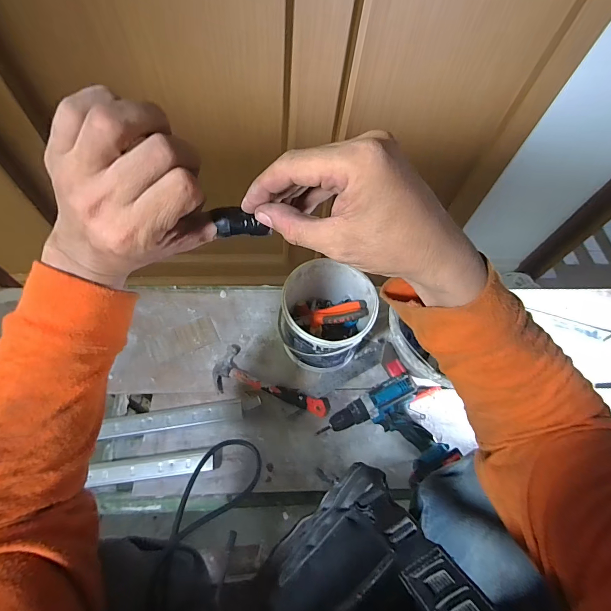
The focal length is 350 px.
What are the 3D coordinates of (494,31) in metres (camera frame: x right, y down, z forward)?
(0.731, -1.059, 1.340)

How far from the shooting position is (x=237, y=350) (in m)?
0.781

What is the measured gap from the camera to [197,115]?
1.550 metres

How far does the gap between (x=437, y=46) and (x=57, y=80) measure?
1549 millimetres

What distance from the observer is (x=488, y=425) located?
0.314 m

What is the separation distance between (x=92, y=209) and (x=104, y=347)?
12.4 centimetres

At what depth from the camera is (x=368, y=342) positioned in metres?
0.824

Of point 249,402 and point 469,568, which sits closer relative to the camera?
point 469,568

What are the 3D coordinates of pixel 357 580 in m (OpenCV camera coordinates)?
(0.046, 0.247, 0.312)

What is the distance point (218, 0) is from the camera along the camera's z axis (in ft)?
4.027

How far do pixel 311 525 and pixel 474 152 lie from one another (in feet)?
6.544

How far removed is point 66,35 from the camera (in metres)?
1.286

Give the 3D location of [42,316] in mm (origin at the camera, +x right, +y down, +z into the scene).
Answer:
(-183, 7, 242)

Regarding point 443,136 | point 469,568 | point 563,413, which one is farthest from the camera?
point 443,136

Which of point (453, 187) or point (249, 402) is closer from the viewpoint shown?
point (249, 402)

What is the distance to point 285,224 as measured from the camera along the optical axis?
0.714ft

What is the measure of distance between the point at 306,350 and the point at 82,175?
523mm

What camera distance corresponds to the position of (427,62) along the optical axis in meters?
1.460

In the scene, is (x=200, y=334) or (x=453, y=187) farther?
(x=453, y=187)

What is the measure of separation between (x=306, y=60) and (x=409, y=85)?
1.627 feet

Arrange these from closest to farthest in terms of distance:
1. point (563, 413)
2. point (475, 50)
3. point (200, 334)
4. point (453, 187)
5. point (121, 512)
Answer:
point (563, 413) → point (121, 512) → point (200, 334) → point (475, 50) → point (453, 187)

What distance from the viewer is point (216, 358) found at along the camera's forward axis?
2.570ft

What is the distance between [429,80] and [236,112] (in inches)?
34.10
